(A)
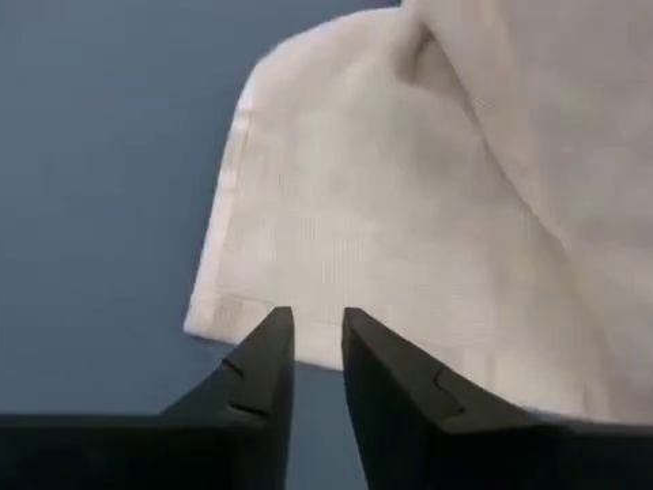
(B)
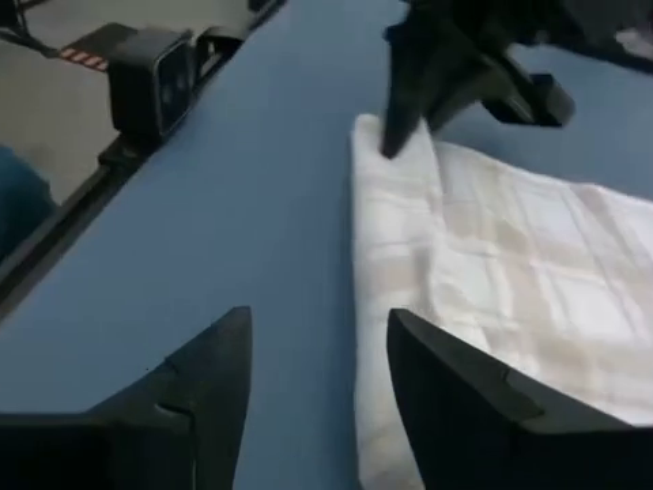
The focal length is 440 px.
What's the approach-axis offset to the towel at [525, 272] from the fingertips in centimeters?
~12.6 cm.

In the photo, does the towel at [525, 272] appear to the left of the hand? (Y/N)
N.

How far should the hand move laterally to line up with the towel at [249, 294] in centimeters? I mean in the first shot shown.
Left: 2.1 cm.

